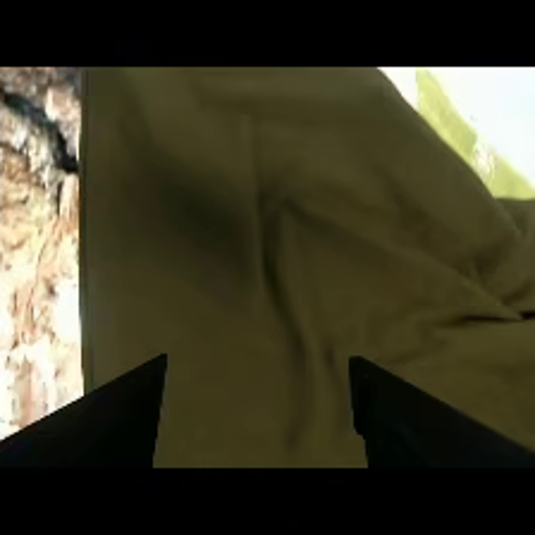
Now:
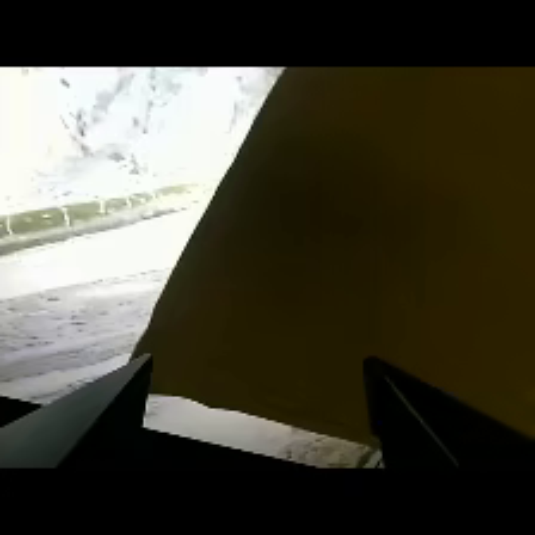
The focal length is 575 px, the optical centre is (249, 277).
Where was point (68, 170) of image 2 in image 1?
out of view
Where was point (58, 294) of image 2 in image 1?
out of view
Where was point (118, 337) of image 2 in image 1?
out of view
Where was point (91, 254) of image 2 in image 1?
out of view
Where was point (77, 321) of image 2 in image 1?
out of view
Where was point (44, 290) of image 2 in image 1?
out of view
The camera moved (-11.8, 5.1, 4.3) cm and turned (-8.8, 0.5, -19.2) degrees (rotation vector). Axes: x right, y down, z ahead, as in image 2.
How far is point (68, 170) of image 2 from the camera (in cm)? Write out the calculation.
In image 1: out of view, so can't triangulate
Estimated depth ≈ 29.4 cm
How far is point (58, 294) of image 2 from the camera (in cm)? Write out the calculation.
In image 1: out of view, so can't triangulate
Estimated depth ≈ 32.2 cm
